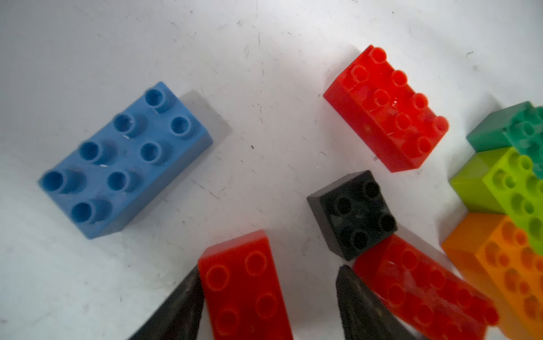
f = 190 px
| the blue brick at pixel (110, 177) left-right offset from the jaws (centimeters) | 6.2 left |
| the orange brick at pixel (487, 248) lateral displacement from the jaws (centimeters) | 11.4 right |
| end effector approach offset of the orange brick at pixel (487, 248) (centimeters) | 0.9 |
